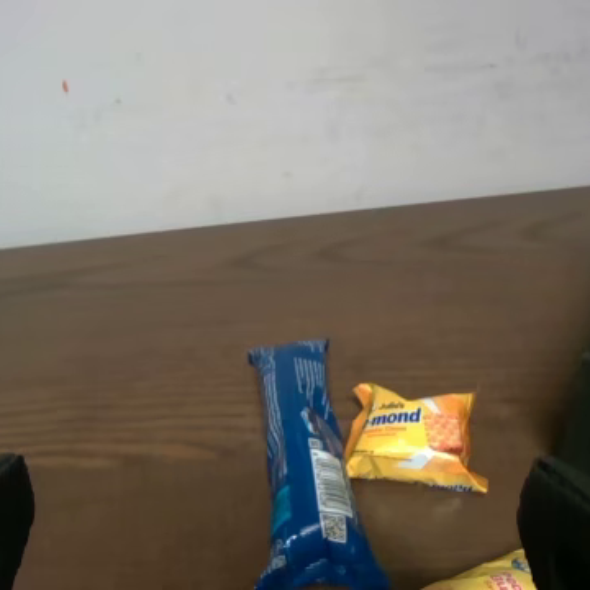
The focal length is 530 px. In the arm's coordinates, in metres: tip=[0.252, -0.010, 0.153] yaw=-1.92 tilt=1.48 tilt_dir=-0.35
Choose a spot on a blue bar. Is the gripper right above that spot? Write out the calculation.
Blue bar: pixel (305, 467)
Where the gripper would land: below the picture
Offset right in the picture ≈ 0.006 m
Offset up in the picture ≈ 0.111 m
Picture right, in the arm's axes = (cos(yaw), sin(yaw)) = (cos(-1.92), sin(-1.92)) = (-0.342, -0.940)
Picture up, in the arm's axes = (-sin(yaw), cos(yaw)) = (0.940, -0.342)
Move = offset right × picture right + offset up × picture up = 0.006 × (-0.342, -0.940) + 0.111 × (0.940, -0.342) = (0.102, -0.044) m
New position = tip + move = (0.252, -0.010) + (0.102, -0.044) = (0.354, -0.054) m
Length of the move = √(0.102² + (-0.044)²) = 0.111 m
Lined up (within 0.02 m)? 0.111 ≥ 0.02, so no
